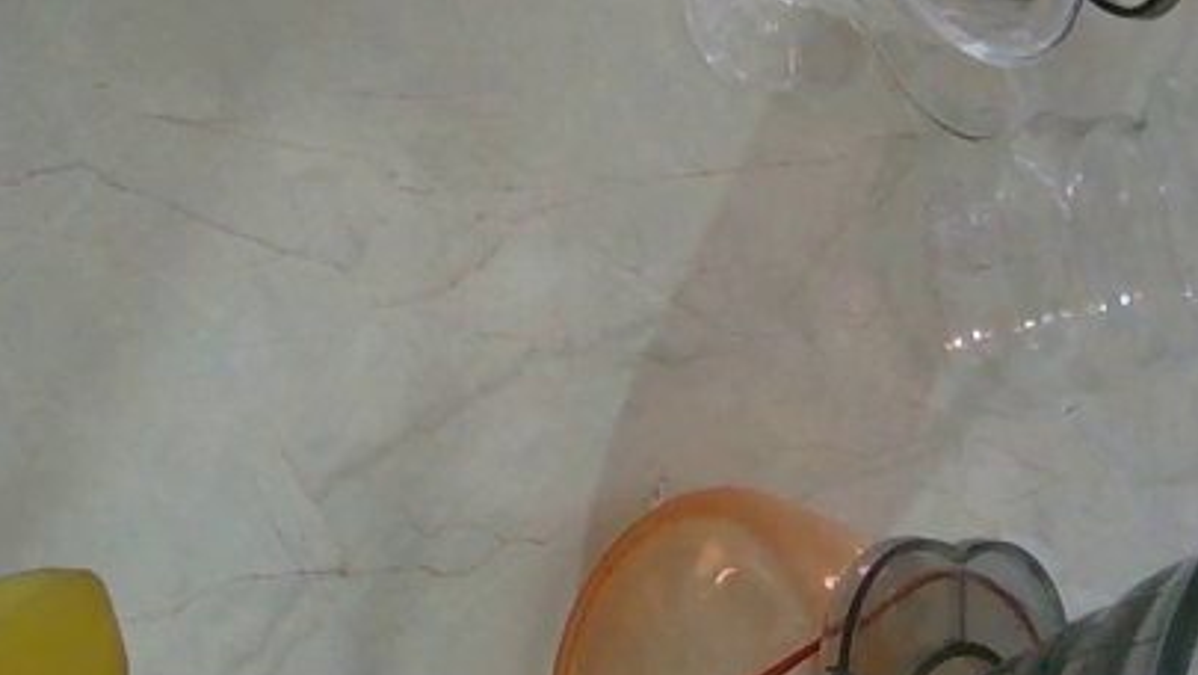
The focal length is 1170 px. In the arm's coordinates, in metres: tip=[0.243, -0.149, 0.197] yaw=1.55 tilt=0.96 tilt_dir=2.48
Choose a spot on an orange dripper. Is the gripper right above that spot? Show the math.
Orange dripper: pixel (678, 658)
Going straight down, the gripper lands at: (95, 558)
Offset right in the image ≈ 0.144 m
Offset up in the image ≈ -0.029 m
Image right, in the arm's axes = (cos(yaw), sin(yaw)) = (cos(1.55), sin(1.55)) = (0.021, 1.000)
Image up, in the arm's axes = (-sin(yaw), cos(yaw)) = (-1.000, 0.021)
Move = offset right * image right + offset up * image up = 0.144 * (0.021, 1.000) + (-0.029) * (-1.000, 0.021) = (0.032, 0.143) m
Target = tip + move = (0.243, -0.149) + (0.032, 0.143) = (0.275, -0.006) m
Distance to move = sqrt(0.032^2 + 0.143^2) = 0.147 m
Lined up (within 0.02 m)? 0.147 >= 0.02, so no
